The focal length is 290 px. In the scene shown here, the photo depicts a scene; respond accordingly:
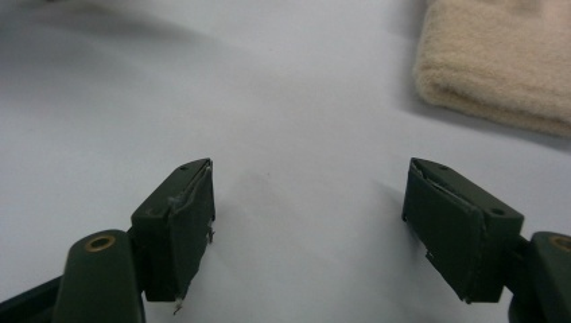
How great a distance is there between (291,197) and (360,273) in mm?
36

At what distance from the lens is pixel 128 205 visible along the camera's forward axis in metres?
0.110

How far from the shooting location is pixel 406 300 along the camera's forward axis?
0.094 metres

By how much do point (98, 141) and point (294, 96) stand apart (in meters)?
0.087

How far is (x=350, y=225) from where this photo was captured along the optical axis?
0.349 ft

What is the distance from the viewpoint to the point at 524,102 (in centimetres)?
11.2

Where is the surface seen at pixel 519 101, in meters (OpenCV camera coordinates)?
(0.091, -0.023, 0.112)

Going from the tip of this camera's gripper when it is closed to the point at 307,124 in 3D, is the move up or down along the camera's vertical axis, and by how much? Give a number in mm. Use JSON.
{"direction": "up", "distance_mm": 23}

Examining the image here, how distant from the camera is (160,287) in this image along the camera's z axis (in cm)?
6.5

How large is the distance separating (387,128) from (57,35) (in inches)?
7.04

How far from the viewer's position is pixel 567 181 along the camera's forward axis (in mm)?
113

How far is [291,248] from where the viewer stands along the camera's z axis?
0.336 feet

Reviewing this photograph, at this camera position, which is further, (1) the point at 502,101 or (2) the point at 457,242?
(1) the point at 502,101

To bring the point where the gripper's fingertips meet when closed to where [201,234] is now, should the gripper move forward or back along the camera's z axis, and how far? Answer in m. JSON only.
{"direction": "back", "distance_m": 0.034}

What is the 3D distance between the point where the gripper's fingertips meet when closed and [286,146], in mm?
18

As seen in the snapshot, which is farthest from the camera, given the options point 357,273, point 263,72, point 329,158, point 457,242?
point 263,72

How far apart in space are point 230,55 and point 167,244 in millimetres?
113

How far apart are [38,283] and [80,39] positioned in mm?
124

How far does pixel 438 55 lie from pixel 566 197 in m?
0.072

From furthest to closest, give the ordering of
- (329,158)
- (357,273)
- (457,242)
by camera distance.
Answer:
(329,158) > (357,273) > (457,242)

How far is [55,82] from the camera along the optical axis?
0.141 metres

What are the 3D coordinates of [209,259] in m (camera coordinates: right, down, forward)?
(-0.026, 0.034, 0.101)

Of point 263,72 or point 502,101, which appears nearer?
point 502,101

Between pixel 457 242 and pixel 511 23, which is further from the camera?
pixel 511 23

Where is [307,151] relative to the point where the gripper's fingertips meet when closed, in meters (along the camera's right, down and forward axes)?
(0.001, -0.011, 0.009)

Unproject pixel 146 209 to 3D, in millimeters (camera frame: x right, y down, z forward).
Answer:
(-30, 10, 63)

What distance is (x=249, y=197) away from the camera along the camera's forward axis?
112mm
